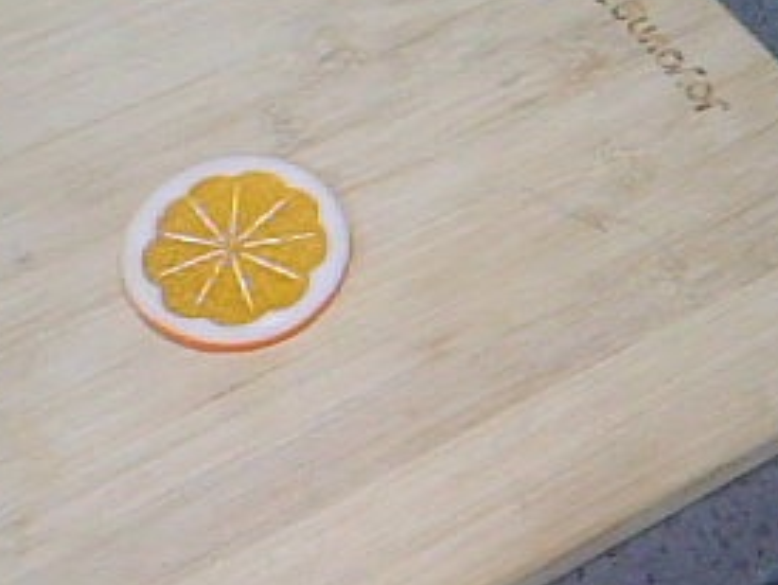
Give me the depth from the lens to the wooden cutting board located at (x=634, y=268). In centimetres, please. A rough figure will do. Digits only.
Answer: 35
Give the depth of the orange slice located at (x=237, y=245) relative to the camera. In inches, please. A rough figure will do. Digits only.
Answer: 14
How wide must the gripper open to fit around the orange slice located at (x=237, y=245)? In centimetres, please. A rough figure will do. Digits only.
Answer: 6
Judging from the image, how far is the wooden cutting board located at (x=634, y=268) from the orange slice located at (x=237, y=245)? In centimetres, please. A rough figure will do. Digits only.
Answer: 10
